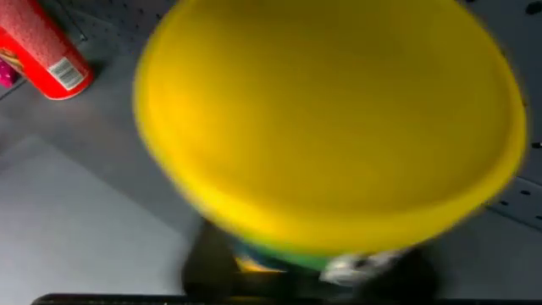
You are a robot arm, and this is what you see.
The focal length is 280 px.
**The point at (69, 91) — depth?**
33.9 centimeters

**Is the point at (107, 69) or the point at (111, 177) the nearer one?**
the point at (111, 177)

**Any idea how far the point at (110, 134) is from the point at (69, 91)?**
8.3 centimeters

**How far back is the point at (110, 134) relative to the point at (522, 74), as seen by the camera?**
15.8 centimeters

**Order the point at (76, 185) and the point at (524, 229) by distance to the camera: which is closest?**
the point at (524, 229)

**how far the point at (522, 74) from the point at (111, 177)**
34.8 centimeters

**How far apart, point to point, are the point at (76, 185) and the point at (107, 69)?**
17.2 centimeters

